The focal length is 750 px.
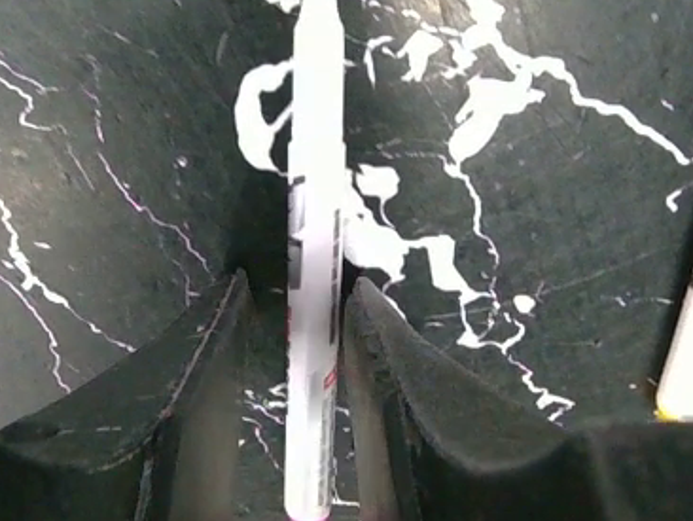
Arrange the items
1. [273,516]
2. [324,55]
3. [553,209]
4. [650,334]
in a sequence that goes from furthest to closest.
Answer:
[273,516], [650,334], [553,209], [324,55]

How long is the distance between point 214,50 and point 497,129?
0.171ft

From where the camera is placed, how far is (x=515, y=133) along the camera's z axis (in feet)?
0.442

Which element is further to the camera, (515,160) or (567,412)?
(567,412)

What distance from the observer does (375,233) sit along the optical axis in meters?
0.145

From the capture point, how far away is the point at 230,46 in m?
0.121

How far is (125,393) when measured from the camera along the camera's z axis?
0.086 meters

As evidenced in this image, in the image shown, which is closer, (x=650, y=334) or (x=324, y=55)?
(x=324, y=55)

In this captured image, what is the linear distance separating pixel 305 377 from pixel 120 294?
41 millimetres

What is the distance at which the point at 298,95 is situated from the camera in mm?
124

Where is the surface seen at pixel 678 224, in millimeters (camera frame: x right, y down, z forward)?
(65, -7, 149)

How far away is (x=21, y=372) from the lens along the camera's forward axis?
15.7 cm

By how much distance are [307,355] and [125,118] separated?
0.186ft

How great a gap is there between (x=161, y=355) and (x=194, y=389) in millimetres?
15

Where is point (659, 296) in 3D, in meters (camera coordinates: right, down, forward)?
(0.065, 0.007, 0.159)

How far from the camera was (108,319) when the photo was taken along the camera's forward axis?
0.151 metres

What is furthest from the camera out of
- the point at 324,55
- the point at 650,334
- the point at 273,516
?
the point at 273,516

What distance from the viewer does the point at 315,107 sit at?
0.123 meters

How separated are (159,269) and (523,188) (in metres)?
0.072

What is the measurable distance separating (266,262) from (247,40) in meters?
0.045

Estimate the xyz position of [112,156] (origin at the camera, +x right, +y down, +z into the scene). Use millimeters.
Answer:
(-42, -19, 130)

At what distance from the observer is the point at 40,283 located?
144 millimetres
